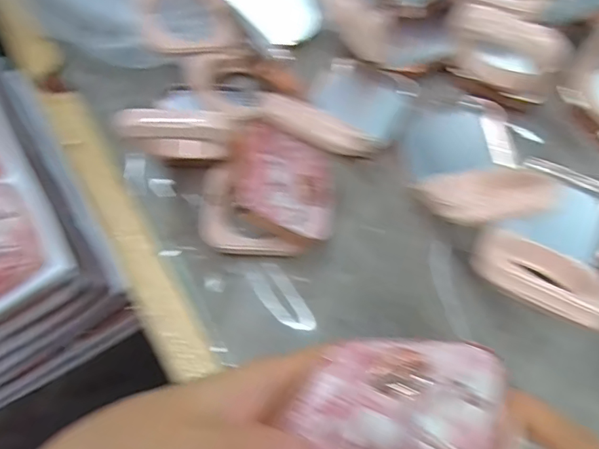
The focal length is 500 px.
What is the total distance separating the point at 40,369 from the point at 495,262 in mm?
435

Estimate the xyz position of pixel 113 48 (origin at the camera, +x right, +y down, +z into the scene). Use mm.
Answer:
(-159, -150, 428)

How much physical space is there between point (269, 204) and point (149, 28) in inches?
7.81

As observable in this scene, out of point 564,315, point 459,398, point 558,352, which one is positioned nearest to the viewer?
point 459,398

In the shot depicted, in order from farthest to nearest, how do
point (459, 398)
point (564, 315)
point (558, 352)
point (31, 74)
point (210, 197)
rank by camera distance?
point (31, 74) > point (210, 197) > point (558, 352) > point (564, 315) > point (459, 398)

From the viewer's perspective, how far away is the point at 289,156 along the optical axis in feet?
1.140

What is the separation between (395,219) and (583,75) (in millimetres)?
190

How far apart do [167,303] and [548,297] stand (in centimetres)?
24.0

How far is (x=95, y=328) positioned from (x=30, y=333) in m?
0.074

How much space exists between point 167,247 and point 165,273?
0.84 inches

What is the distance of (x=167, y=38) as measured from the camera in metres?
0.422

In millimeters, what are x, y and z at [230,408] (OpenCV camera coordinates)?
(-27, 73, 198)

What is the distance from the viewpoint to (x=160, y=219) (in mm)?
382

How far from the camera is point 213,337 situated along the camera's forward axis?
0.342 m

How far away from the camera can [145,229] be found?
37.4 centimetres

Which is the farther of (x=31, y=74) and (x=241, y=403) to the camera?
(x=31, y=74)

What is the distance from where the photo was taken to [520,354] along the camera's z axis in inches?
13.16

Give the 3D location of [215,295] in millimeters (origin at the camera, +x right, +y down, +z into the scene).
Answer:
(-59, 51, 357)

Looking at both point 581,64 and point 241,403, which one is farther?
point 581,64

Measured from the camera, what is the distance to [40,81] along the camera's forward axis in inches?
17.08

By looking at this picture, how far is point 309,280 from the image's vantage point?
36.3 cm

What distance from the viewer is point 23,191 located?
0.371 meters

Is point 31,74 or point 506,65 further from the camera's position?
point 31,74
